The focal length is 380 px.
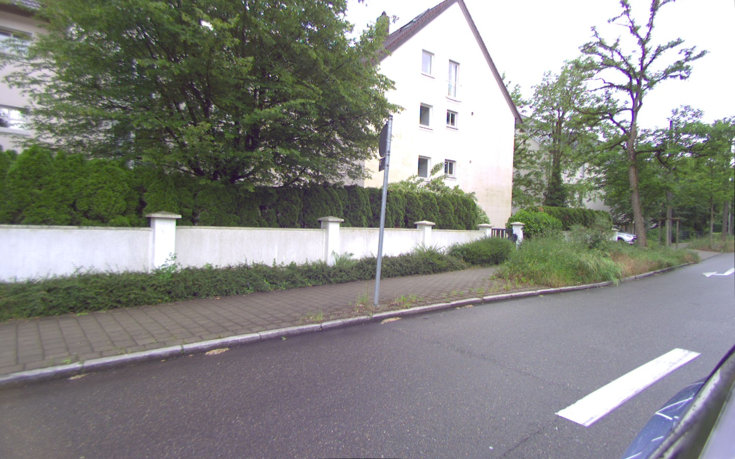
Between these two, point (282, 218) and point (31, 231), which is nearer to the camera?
point (31, 231)

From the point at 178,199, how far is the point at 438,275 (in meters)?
6.60

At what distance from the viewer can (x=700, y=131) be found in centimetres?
1527

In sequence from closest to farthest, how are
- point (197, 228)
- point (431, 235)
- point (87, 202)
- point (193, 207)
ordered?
point (87, 202)
point (197, 228)
point (193, 207)
point (431, 235)

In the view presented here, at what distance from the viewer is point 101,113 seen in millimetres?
6529

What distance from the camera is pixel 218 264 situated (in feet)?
25.8

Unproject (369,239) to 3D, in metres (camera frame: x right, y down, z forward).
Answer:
(0.21, 0.39, 10.72)

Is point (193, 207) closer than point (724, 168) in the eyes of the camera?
Yes

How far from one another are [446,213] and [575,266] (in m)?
4.68

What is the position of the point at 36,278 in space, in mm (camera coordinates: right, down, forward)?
(-5019, 796, 5852)

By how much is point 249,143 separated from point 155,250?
4.18m

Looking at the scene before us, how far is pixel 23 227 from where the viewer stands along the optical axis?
19.1 feet

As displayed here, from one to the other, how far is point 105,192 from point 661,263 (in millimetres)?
16639

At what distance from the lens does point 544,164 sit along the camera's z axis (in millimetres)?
28868

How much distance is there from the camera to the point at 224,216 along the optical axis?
825cm

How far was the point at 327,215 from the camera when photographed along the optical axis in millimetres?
9718

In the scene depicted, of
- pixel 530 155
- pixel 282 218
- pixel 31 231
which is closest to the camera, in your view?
pixel 31 231

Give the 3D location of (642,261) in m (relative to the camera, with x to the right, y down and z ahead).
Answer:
(8.86, 1.12, 12.02)

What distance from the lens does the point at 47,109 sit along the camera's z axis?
711 cm

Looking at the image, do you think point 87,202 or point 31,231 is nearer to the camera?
point 31,231

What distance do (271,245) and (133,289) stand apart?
10.1 ft

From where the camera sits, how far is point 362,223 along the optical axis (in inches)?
430

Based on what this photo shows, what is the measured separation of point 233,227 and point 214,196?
2.58 feet
